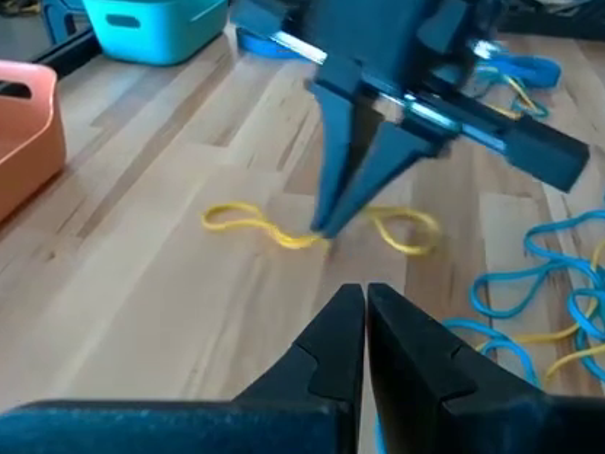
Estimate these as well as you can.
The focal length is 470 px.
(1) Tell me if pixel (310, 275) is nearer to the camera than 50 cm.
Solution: Yes.
